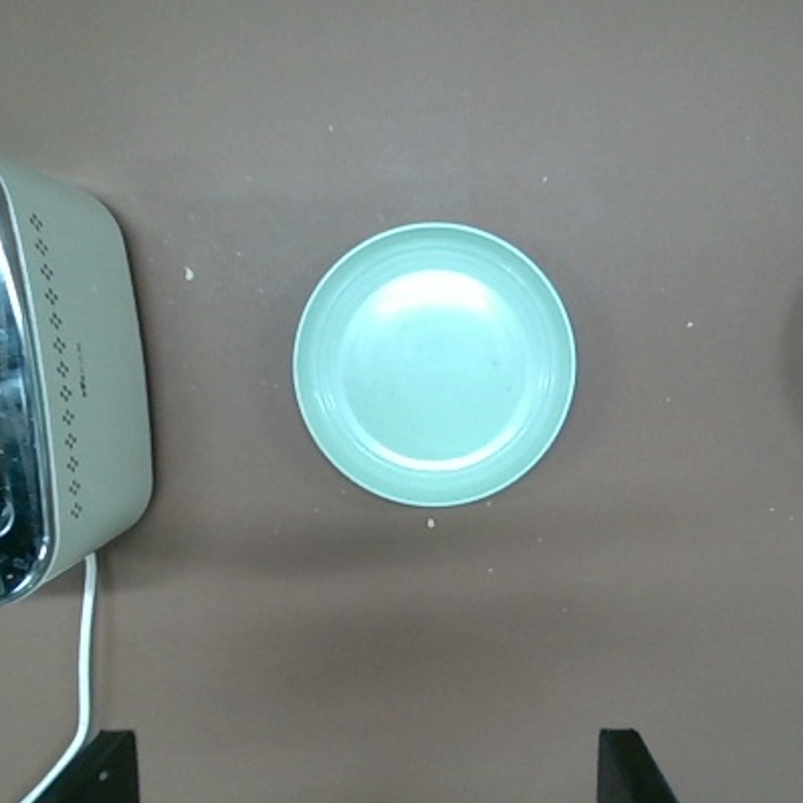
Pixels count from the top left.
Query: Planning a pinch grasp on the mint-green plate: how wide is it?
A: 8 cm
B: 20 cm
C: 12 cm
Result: B: 20 cm
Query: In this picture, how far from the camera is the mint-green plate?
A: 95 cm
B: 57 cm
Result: B: 57 cm
